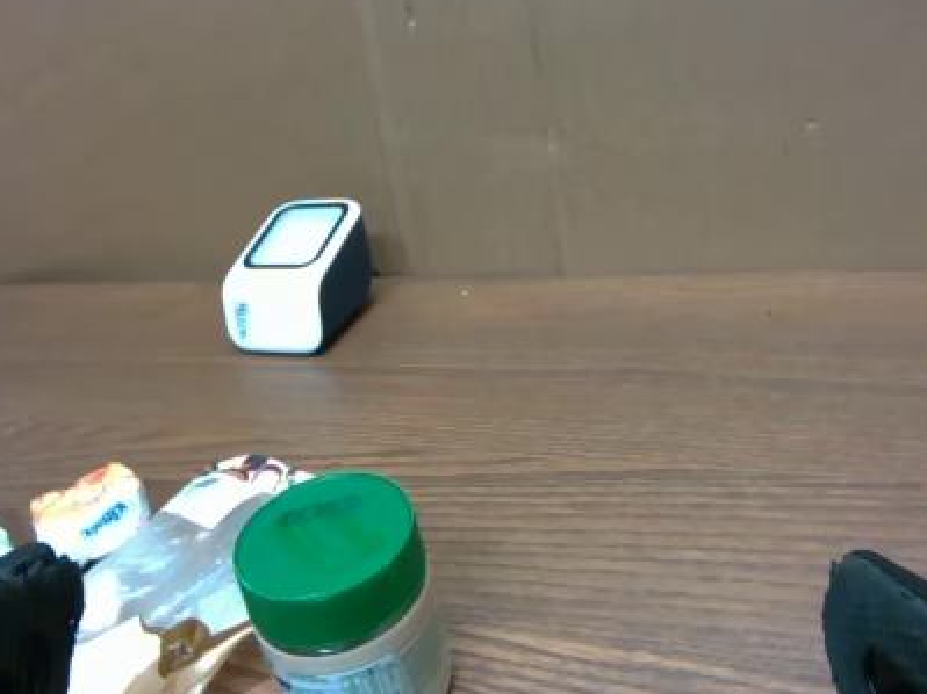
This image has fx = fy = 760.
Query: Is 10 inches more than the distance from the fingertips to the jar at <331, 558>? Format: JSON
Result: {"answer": true}
